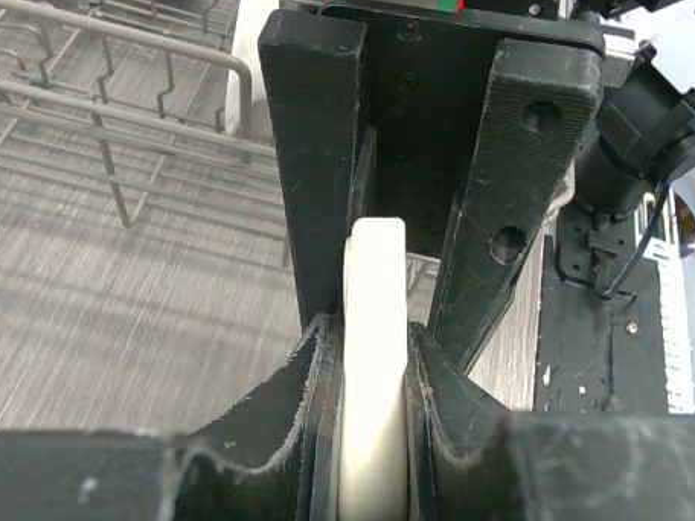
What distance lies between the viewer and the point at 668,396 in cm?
44.0

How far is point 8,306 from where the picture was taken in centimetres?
40.4

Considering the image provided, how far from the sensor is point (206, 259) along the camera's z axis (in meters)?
0.444

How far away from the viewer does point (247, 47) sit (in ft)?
1.057

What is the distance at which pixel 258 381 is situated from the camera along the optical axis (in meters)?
0.403

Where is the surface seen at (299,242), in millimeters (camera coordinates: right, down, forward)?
(-12, -4, 151)

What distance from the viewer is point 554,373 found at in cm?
43.8

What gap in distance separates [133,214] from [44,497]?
1.429 feet

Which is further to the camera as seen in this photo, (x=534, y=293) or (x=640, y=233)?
(x=640, y=233)

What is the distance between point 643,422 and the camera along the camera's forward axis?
0.113 feet

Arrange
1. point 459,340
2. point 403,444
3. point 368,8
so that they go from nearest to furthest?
1. point 403,444
2. point 368,8
3. point 459,340

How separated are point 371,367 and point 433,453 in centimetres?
3.7

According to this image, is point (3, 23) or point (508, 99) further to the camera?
point (3, 23)

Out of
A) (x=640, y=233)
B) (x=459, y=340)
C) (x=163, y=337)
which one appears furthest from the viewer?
(x=640, y=233)

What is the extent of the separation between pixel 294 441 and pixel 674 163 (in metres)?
0.436

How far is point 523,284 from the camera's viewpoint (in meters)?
0.476

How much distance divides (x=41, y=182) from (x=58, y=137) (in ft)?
0.147

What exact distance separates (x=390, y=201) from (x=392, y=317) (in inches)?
2.86

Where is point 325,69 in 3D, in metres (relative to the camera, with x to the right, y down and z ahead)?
(-0.004, -0.039, 0.123)

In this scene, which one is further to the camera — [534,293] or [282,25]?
[534,293]

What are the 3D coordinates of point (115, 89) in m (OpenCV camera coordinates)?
(-0.195, -0.145, 0.514)

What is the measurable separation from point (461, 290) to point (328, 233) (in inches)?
1.39

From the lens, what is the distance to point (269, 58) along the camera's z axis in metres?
0.124
